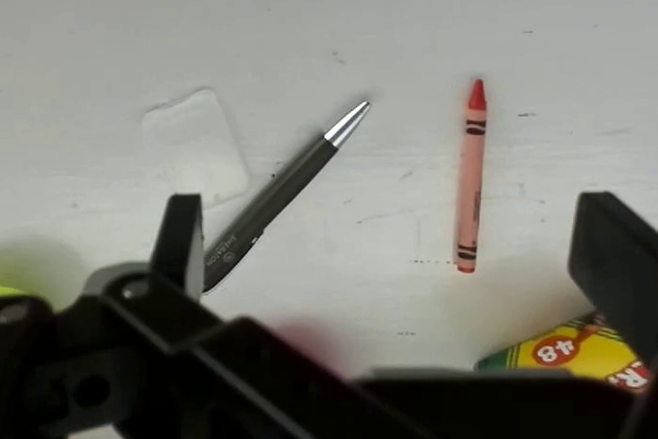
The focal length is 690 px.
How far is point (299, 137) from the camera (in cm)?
32.0
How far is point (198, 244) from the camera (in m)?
0.146
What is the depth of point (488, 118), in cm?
31.9
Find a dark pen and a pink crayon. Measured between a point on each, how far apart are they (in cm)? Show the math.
Dark pen: at (228, 250), depth ≈ 32.2 cm
Pink crayon: at (476, 106), depth ≈ 31.5 cm
Offset in the image plane ≈ 13.1 cm
Depth offset = 32.2 - 31.5 = 0.7 cm
Distance = sqrt(offset in the image plane^2 + depth offset^2) = sqrt(13.1^2 + 0.7^2) = 13.1 cm
